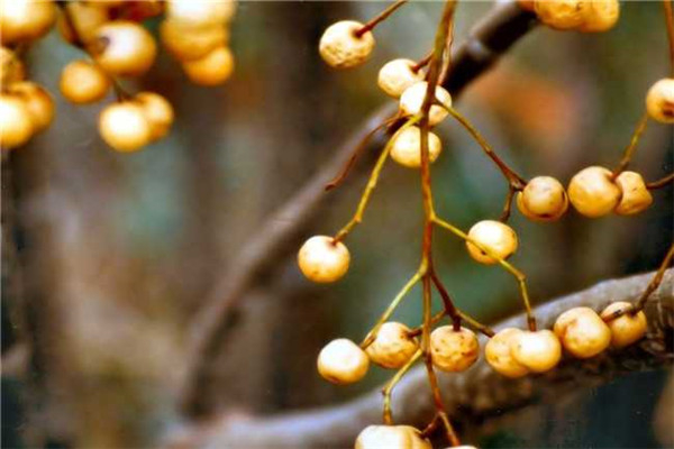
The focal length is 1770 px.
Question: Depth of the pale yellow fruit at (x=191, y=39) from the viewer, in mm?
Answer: 367 mm

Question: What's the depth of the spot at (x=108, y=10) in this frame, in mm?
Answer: 352 mm

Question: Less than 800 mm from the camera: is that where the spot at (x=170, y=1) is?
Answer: Yes

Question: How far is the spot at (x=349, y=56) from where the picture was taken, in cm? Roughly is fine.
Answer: 36 cm

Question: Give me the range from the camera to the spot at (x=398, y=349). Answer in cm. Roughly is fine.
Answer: 35 cm

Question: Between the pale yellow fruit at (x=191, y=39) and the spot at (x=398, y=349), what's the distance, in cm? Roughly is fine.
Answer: 8 cm

